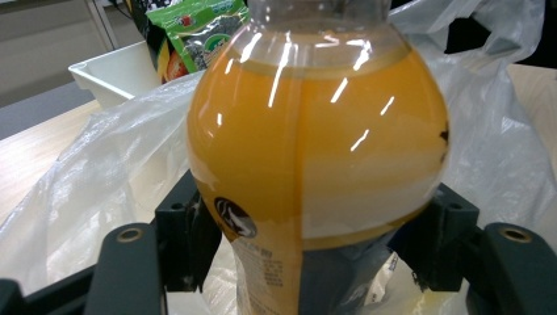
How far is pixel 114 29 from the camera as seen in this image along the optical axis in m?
1.413

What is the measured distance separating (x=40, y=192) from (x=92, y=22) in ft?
5.249

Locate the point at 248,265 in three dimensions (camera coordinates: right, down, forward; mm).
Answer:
(-8, 27, 72)

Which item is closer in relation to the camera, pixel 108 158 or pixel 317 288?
pixel 317 288

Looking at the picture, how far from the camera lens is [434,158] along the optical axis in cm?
6.1

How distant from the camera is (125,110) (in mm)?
150

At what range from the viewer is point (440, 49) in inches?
9.49

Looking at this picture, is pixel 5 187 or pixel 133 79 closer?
pixel 5 187

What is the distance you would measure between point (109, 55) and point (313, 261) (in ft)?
1.257

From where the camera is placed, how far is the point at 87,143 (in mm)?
136

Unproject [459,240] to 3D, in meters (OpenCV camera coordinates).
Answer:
(0.046, 0.021, 0.072)

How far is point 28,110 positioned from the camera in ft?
5.630

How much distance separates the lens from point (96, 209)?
5.39 inches

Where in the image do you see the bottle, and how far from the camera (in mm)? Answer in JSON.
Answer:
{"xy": [309, 143], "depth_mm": 52}

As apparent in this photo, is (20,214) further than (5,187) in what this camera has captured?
No

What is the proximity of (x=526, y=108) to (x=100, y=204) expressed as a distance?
1.422 feet

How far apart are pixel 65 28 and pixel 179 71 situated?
1334 mm

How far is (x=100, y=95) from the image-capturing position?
1.002ft
